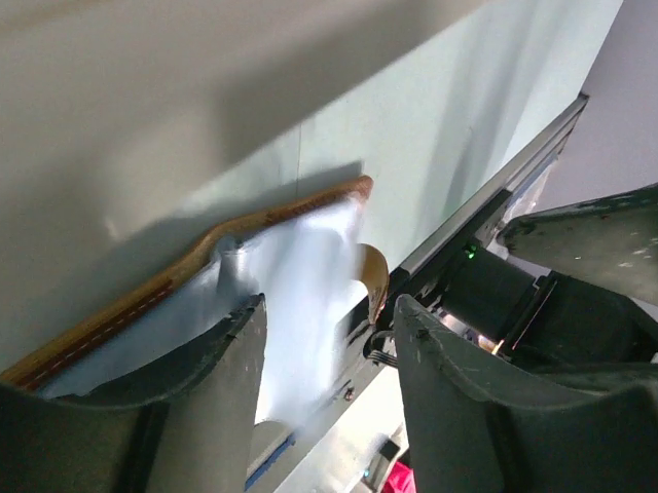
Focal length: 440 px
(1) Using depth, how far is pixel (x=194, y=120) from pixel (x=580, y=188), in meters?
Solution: 0.600 meters
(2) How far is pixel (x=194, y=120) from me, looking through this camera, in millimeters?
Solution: 103 millimeters
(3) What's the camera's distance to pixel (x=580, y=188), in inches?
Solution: 22.7 inches
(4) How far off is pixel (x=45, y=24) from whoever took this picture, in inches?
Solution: 2.8 inches
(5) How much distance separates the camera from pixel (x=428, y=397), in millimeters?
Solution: 94 millimeters
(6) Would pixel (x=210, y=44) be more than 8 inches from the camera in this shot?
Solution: no
